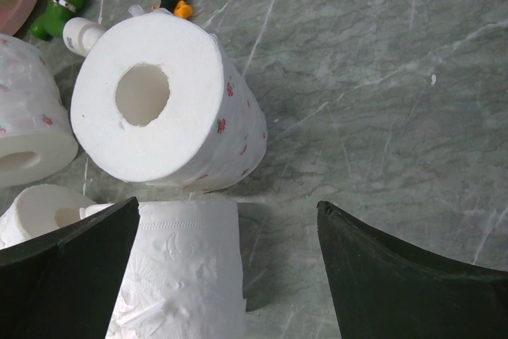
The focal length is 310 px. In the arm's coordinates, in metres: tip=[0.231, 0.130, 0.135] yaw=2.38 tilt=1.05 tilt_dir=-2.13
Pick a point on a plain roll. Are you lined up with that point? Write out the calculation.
Plain roll: at (43, 210)
Spot straight below the gripper: (279, 209)
Gap right in the picture ~ -0.183 m
Gap up in the picture ~ -0.001 m
Picture right, in the arm's axes = (cos(yaw), sin(yaw)) = (cos(2.38), sin(2.38)) = (-0.724, 0.690)
Picture up, in the arm's axes = (-sin(yaw), cos(yaw)) = (-0.690, -0.724)
Move = gap right * picture right + gap up * picture up = -0.183 * (-0.724, 0.690) + (-0.001) * (-0.690, -0.724) = (0.133, -0.126) m
Target = tip + move = (0.231, 0.130) + (0.133, -0.126) = (0.364, 0.004) m
Distance to move = sqrt(0.133**2 + (-0.126)**2) = 0.183 m
Lined up (within 0.02 m)? 0.183 >= 0.02, so no
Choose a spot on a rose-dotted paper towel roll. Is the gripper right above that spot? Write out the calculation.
Rose-dotted paper towel roll: at (3, 141)
Spot straight below the gripper: (279, 209)
Gap right in the picture ~ -0.217 m
Gap up in the picture ~ 0.057 m
Picture right, in the arm's axes = (cos(yaw), sin(yaw)) = (cos(2.38), sin(2.38)) = (-0.724, 0.690)
Picture up, in the arm's axes = (-sin(yaw), cos(yaw)) = (-0.690, -0.724)
Move = gap right * picture right + gap up * picture up = -0.217 * (-0.724, 0.690) + 0.057 * (-0.690, -0.724) = (0.118, -0.191) m
Target = tip + move = (0.231, 0.130) + (0.118, -0.191) = (0.349, -0.061) m
Distance to move = sqrt(0.118**2 + (-0.191)**2) = 0.225 m
Lined up (within 0.02 m)? 0.225 >= 0.02, so no
